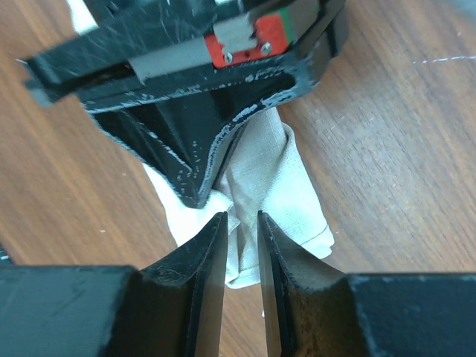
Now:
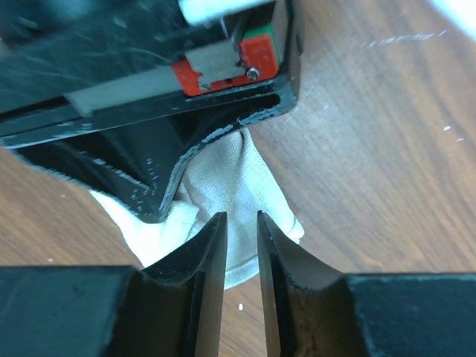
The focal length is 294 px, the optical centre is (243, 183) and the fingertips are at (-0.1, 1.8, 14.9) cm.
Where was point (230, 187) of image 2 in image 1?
[268, 186]
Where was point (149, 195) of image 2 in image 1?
[191, 178]
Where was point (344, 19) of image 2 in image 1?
[397, 37]
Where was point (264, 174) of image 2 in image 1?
[299, 175]
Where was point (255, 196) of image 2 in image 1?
[288, 198]
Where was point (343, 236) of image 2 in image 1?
[379, 256]
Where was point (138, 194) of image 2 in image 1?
[183, 175]
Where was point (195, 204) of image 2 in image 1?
[234, 199]
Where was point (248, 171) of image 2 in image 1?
[285, 170]
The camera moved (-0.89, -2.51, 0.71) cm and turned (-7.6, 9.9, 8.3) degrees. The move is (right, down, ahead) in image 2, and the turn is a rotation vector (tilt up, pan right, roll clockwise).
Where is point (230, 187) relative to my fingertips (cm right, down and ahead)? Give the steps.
Same point in image 1: (268, 186)
Lens distortion: small
Corrected for the turn = (268, 186) rotated by (7.6, -9.9, -8.3) degrees = (214, 147)
Disparity in y = 147 − 187 = -40 px
Pixels from centre = 147 − 183 = -36 px
Depth = (focal length × move down − pixels from centre × move ahead) ÷ disparity = (294 × (-2.51) − (-36) × 0.71) ÷ (-40) = (-737.94 − (-25.56)) ÷ (-40) = -712.38 ÷ (-40) = 17.8 cm
Right of the camera = (x − centre x) × depth ÷ focal length = (230 − 243) × 17.8 ÷ 294 = -0.8 cm
Down from the camera = (y − centre y) × depth ÷ focal length = (187 − 183) × 17.8 ÷ 294 = 0.2 cm
Offset = (right, down, depth) − fingertips = (-0.8, 0.2, 17.8) − (-0.1, 1.8, 14.9) = (-0.7, -1.6, 2.9) cm
If I closed now, would that point be between the fingertips? no
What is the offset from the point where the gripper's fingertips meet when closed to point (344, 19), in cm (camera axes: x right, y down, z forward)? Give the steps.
Same point in image 1: (397, 37)
Lens distortion: small
Corrected for the turn = (397, 37) rotated by (7.6, -9.9, -8.3) degrees = (322, -21)
Disparity in y = -21 − 19 = -40 px
Pixels from centre = -21 − 183 = -204 px
Depth = (focal length × move down − pixels from centre × move ahead) ÷ disparity = (294 × (-2.51) − (-204) × 0.71) ÷ (-40) = (-737.94 − (-144.84)) ÷ (-40) = -593.1 ÷ (-40) = 14.8 cm
Right of the camera ≈ 5.2 cm
Down from the camera ≈ -8.4 cm
Offset = (right, down, depth) − fingertips = (5.2, -8.4, 14.8) − (-0.1, 1.8, 14.9) = (5.3, -10.2, -0.1) cm
If I closed now, would that point be between the fingertips? no
